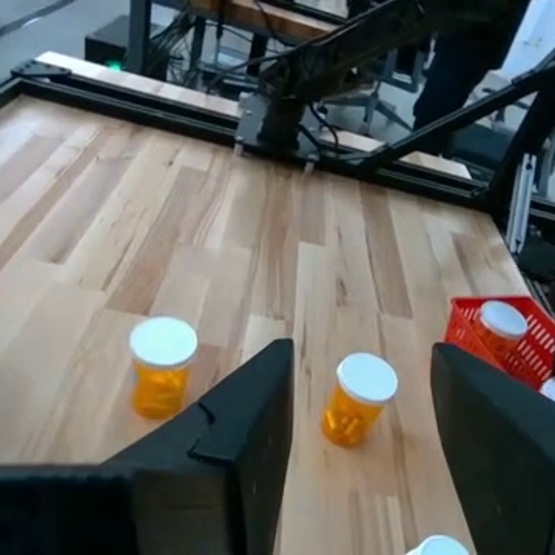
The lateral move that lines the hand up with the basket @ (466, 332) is 127 millimeters right.
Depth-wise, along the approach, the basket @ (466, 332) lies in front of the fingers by 343 millimeters.
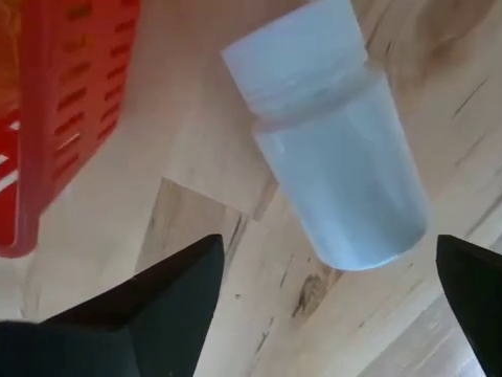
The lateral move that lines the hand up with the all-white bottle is 4 millimeters left.
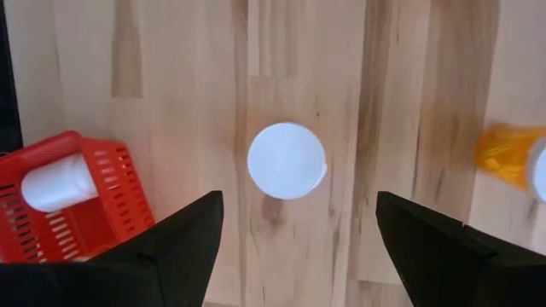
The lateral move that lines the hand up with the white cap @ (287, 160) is 5 millimeters left.
